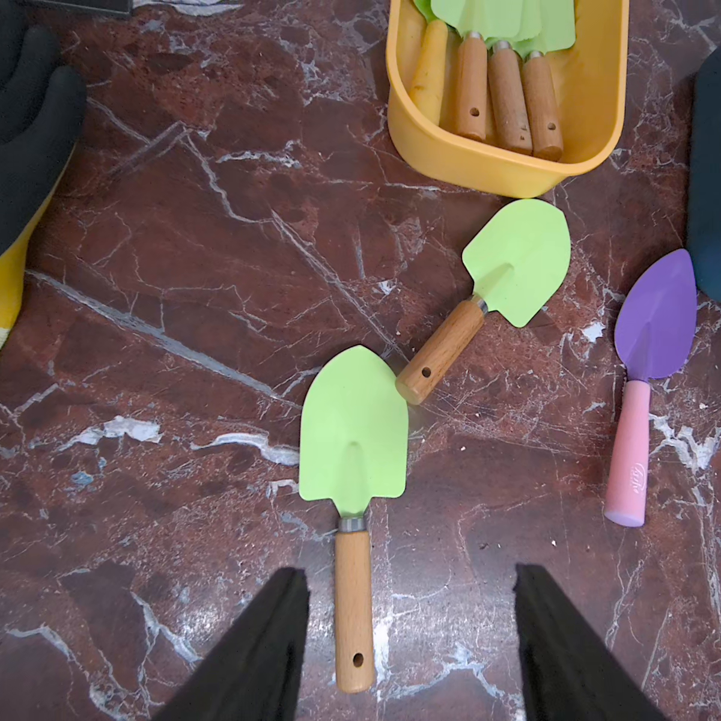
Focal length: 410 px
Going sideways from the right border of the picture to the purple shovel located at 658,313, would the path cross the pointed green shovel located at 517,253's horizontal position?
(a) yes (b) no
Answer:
b
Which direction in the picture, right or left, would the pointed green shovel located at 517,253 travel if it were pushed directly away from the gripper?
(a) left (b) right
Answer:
b
